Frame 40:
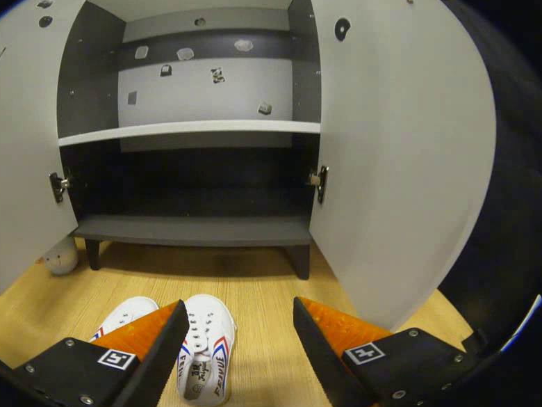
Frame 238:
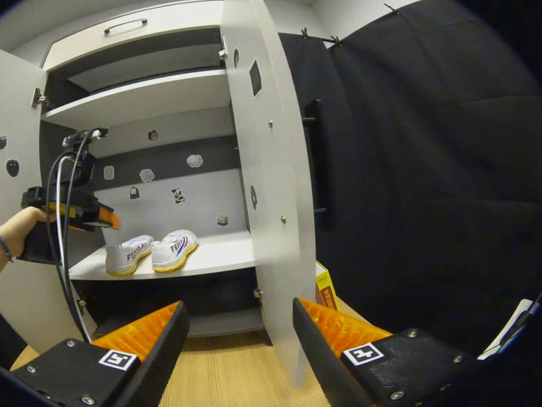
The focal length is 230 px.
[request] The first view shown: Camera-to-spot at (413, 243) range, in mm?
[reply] 144 millimetres
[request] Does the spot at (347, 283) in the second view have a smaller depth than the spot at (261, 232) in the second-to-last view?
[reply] No
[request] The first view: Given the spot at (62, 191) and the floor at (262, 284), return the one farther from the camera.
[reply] The floor at (262, 284)
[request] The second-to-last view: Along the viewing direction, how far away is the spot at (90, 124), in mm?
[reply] 348 millimetres
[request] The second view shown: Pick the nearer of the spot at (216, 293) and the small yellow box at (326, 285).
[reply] The small yellow box at (326, 285)
